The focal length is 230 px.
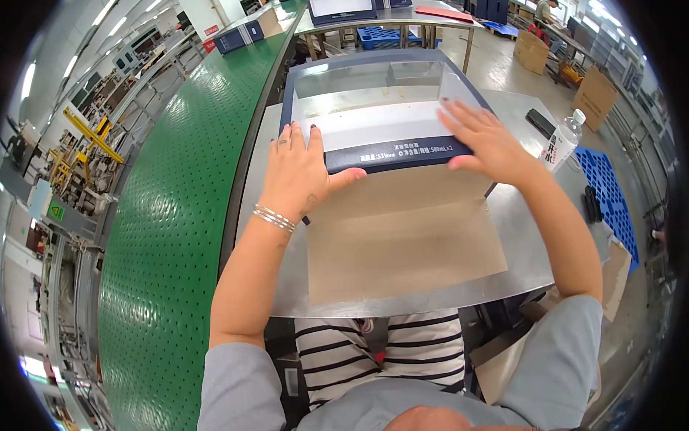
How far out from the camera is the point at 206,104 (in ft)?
2.574

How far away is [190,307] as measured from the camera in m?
0.411

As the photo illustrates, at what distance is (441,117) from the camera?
303mm

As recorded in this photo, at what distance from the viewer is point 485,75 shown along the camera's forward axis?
5.855 feet

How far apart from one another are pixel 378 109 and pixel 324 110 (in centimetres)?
15.6

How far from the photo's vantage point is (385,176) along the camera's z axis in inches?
17.04

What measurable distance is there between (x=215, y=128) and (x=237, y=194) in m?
0.362

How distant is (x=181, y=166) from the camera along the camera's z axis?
624 millimetres

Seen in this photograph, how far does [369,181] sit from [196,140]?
67.4cm

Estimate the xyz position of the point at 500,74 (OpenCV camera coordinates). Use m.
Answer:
(1.817, -1.639, 1.752)

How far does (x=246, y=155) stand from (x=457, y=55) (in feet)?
9.832

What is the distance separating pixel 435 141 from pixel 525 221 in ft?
0.987

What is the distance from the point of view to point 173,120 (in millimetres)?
808

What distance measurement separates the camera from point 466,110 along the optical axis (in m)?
0.295

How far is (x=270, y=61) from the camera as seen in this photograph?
2.827ft

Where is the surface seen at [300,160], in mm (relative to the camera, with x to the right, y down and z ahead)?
(-58, -72, 286)

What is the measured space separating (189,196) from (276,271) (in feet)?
1.552

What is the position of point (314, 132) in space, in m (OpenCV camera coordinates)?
(-0.046, -0.129, 0.334)
